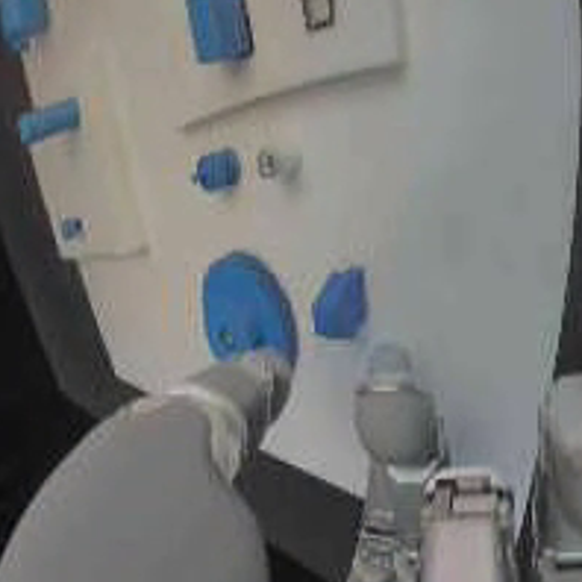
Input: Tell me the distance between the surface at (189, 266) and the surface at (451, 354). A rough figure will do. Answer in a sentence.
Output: The actual distance between the surface at (189, 266) and the surface at (451, 354) is close to 16 centimetres.
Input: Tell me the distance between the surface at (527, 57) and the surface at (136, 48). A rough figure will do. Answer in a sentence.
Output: The actual distance between the surface at (527, 57) and the surface at (136, 48) is close to 19 centimetres.
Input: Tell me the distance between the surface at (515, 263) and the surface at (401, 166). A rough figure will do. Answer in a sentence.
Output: The actual distance between the surface at (515, 263) and the surface at (401, 166) is close to 5 centimetres.
